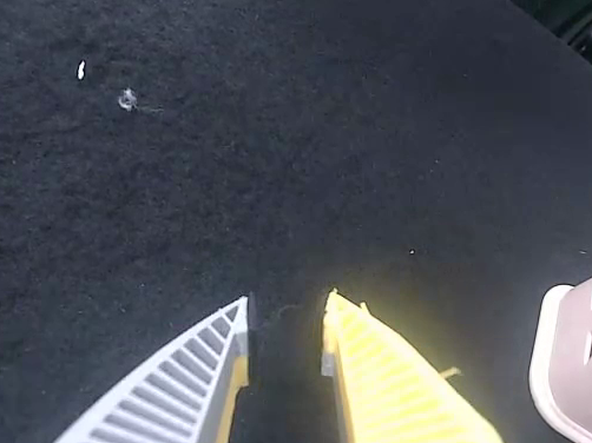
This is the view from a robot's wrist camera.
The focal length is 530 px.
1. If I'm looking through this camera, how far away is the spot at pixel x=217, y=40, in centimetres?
24.1 centimetres.
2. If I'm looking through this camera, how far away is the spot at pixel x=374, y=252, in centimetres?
21.9 centimetres.
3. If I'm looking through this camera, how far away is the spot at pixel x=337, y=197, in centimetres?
22.6 centimetres.
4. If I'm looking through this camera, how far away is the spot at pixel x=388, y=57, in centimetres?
28.0 centimetres.
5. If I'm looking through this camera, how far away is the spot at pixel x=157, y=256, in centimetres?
18.5 centimetres.
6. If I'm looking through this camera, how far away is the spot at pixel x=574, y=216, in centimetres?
27.7 centimetres.
